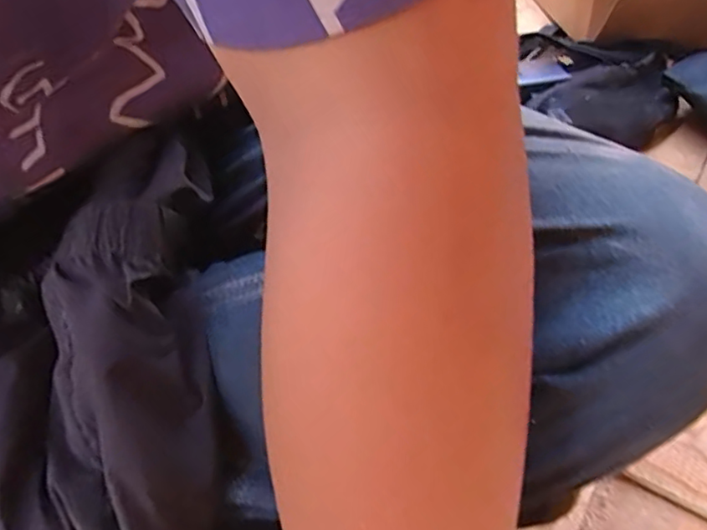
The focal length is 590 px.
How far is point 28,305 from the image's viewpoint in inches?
10.78

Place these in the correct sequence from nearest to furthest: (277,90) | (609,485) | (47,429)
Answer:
(277,90)
(47,429)
(609,485)

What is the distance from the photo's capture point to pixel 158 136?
0.877 ft

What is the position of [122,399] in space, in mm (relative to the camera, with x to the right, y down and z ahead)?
(-74, 44, 212)

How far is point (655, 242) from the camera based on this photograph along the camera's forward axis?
0.577 feet

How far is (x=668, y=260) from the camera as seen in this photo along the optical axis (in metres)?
0.175

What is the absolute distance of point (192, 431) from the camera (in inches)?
8.88

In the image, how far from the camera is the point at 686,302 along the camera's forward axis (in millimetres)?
173

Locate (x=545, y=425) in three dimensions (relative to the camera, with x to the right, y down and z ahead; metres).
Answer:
(0.063, 0.052, 0.184)

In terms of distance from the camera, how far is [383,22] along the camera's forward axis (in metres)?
0.110

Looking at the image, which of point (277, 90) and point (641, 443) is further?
point (641, 443)

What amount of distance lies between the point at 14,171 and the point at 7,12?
0.063m

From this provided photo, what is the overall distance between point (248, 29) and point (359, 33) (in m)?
0.025

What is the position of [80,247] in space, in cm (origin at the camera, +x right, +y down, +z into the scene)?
(-9.1, -0.6, 22.0)

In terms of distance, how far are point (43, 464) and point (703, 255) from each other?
0.770 feet

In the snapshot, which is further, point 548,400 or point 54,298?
point 54,298

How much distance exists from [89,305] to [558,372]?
0.157 metres

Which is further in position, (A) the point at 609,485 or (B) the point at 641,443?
(A) the point at 609,485

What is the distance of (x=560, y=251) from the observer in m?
0.189

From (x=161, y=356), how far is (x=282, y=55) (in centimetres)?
13.3

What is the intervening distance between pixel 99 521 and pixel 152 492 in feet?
0.066

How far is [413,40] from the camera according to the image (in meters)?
0.110

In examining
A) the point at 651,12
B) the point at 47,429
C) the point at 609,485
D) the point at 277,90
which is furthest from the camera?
the point at 651,12
